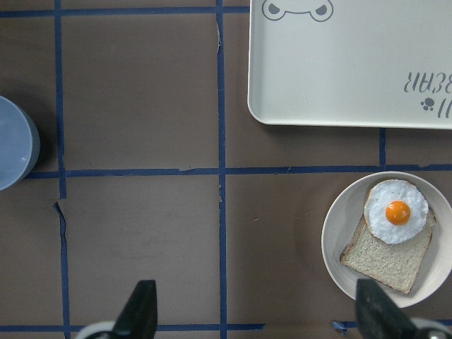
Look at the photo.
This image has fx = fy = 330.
end effector lateral offset to the plate @ [344, 213]: Right by 161 millimetres.
forward TCP travel left to the bread @ [393, 265]: 306 millimetres.
the plate @ [344, 213] ahead of fingertips along the gripper's axis: 325 millimetres.
sideways alignment to the bread @ [393, 265]: Right by 229 millimetres.
